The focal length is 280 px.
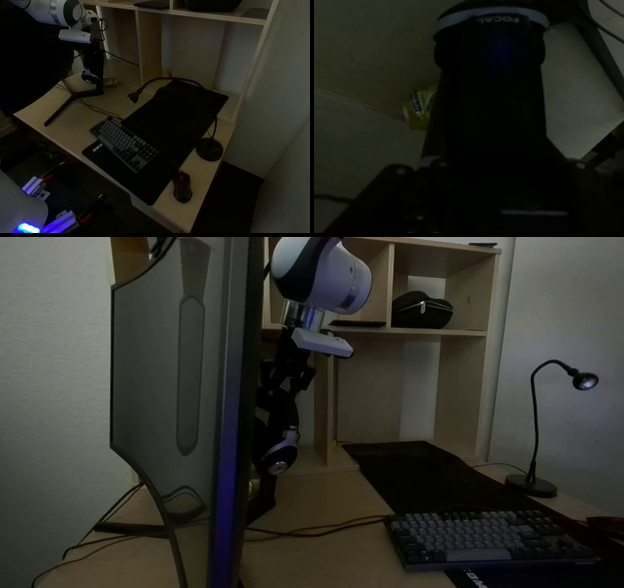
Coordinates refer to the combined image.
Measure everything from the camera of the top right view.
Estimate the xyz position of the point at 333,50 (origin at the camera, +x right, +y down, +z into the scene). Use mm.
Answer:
(-197, -95, 389)

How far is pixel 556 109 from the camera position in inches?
20.86

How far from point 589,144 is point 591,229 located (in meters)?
0.572

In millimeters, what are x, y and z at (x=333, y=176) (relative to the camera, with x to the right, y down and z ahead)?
(-272, 120, 535)

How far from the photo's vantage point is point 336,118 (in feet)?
1.499

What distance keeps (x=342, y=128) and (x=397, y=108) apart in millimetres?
104

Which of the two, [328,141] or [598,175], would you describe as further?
[328,141]

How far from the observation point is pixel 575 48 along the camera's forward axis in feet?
1.466

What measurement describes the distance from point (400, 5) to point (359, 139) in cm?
25.3

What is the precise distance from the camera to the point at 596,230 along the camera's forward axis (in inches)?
3.13

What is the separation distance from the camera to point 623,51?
0.456 m

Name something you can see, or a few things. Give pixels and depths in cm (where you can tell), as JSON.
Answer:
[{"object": "headphones", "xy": [495, 75]}, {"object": "yellow can", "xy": [420, 108], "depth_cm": 42.1}]

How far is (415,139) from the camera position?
511 millimetres

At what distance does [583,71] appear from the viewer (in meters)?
0.481

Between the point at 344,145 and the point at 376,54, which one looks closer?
the point at 376,54

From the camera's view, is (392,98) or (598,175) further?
(392,98)

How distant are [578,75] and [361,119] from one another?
378mm

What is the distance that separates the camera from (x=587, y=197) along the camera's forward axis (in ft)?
0.323
